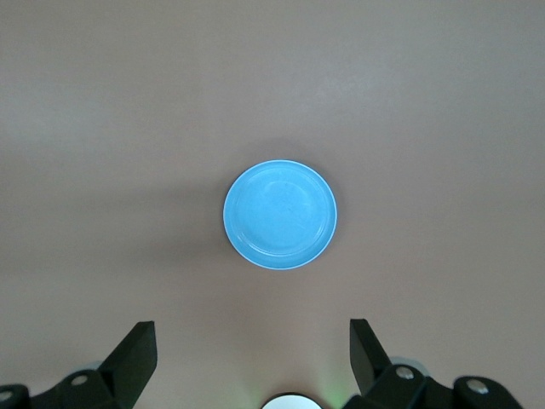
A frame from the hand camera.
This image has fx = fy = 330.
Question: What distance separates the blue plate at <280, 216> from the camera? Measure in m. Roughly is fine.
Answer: 0.59 metres

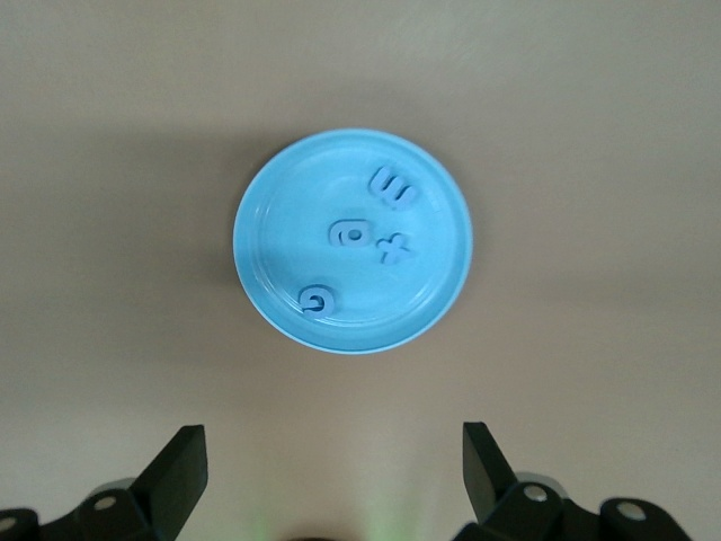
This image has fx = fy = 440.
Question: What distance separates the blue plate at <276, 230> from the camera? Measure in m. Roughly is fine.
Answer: 0.37 metres

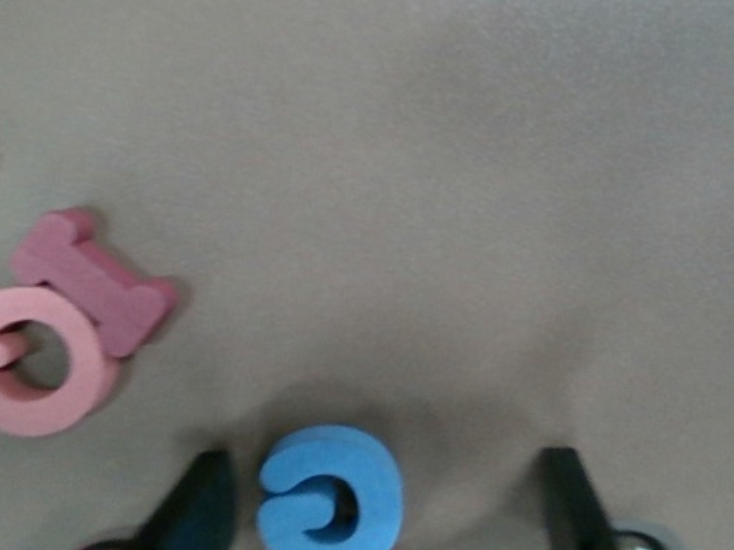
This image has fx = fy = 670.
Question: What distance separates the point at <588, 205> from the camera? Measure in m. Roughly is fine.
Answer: 0.14 metres

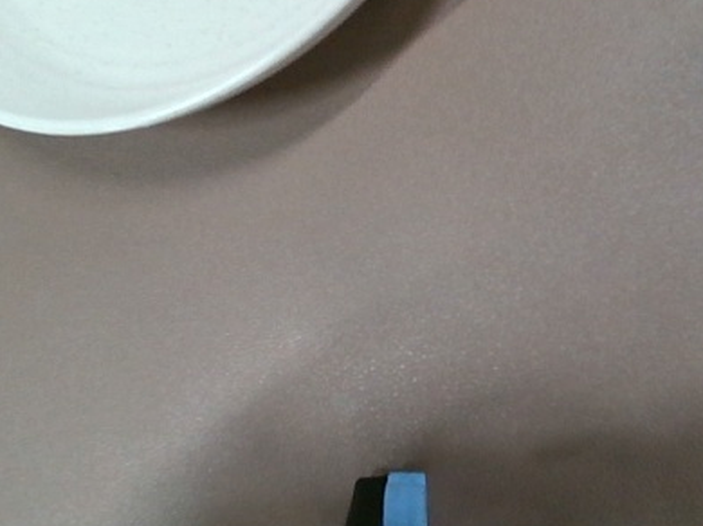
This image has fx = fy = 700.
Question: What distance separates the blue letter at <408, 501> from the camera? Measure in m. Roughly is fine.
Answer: 0.14 metres

